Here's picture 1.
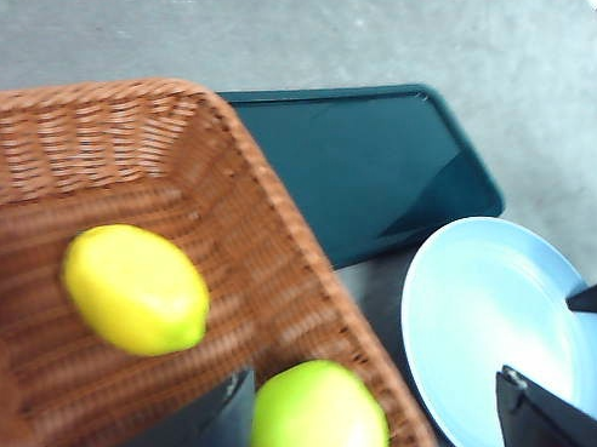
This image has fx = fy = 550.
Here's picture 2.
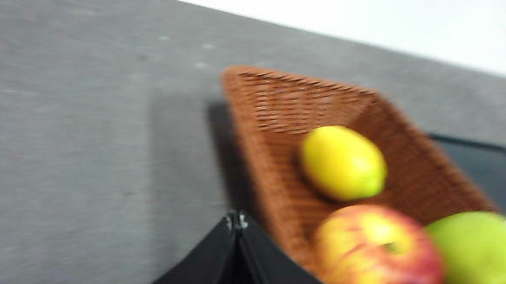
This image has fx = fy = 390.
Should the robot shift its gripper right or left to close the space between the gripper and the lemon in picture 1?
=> Left.
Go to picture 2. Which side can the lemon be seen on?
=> Right.
